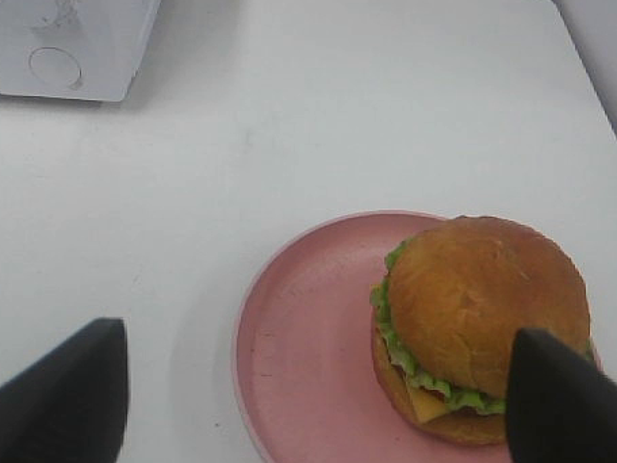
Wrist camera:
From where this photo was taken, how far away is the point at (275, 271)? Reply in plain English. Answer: Looking through the camera, the point at (275, 271) is about 0.395 m away.
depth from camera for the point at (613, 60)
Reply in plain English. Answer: From the viewpoint of this photo, the point at (613, 60) is 0.588 m away.
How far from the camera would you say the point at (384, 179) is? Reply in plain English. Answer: The camera is separated from the point at (384, 179) by 0.487 m.
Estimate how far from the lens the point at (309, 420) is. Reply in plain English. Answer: The depth of the point at (309, 420) is 0.351 m.
